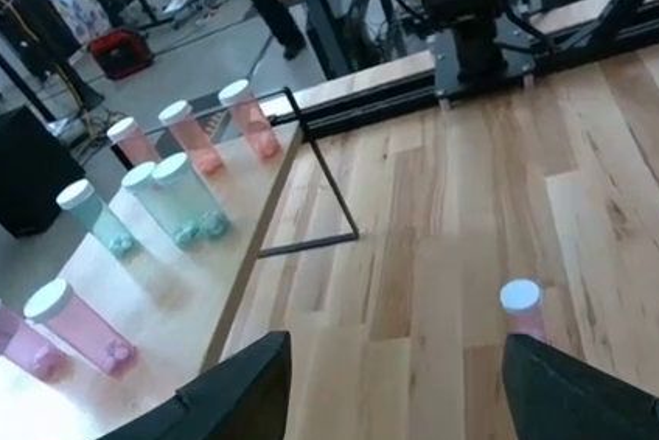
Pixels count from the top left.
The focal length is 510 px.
| fingertip-to-pink bottle located at (55, 310) distance | 9.7 in |
